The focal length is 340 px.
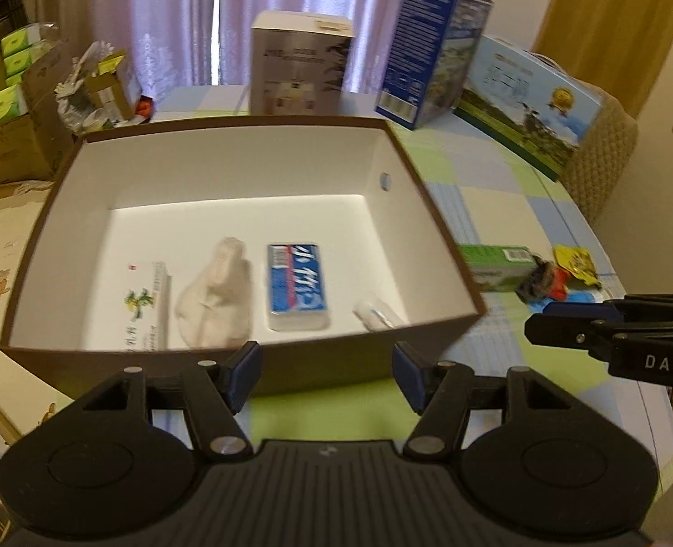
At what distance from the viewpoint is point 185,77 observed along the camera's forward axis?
1220 mm

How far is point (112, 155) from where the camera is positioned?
0.29 meters

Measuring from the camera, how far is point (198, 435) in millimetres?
62

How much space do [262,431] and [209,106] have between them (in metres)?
0.52

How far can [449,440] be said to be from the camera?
0.203 feet

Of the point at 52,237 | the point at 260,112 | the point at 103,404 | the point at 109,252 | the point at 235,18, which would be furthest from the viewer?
the point at 235,18

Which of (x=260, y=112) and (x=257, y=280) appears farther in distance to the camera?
(x=260, y=112)

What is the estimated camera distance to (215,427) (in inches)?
2.56

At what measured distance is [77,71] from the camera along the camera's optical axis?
0.64 m

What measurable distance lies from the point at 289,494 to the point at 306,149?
0.35m

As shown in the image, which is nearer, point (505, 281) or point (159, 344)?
point (159, 344)

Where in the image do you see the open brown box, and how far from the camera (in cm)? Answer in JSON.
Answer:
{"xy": [432, 214], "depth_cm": 27.3}

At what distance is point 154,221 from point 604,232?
3.947 ft

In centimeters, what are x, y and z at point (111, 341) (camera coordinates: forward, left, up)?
(26.2, 20.9, -6.5)

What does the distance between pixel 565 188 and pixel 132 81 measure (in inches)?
52.60

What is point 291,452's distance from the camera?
5.9cm

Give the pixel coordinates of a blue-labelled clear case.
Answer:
(297, 286)

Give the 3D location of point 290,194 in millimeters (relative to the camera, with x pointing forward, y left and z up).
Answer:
(400, 56, 96)

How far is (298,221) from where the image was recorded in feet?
1.26
